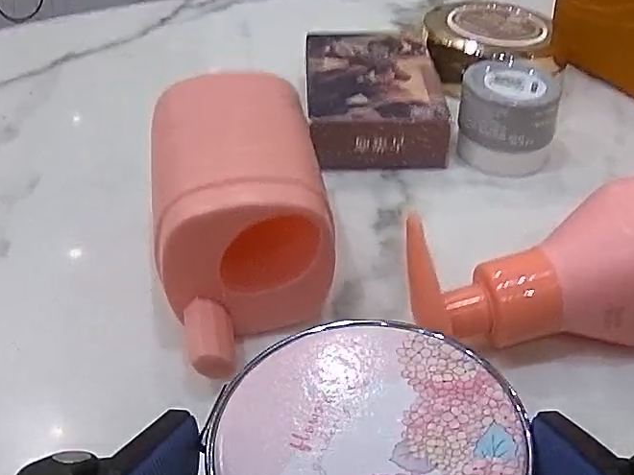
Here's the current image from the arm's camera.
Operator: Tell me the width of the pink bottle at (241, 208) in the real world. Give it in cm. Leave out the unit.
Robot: 4.9
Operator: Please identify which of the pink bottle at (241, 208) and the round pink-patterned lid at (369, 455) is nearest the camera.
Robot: round pink-patterned lid
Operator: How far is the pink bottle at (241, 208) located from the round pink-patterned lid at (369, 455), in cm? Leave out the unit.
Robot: 7.8
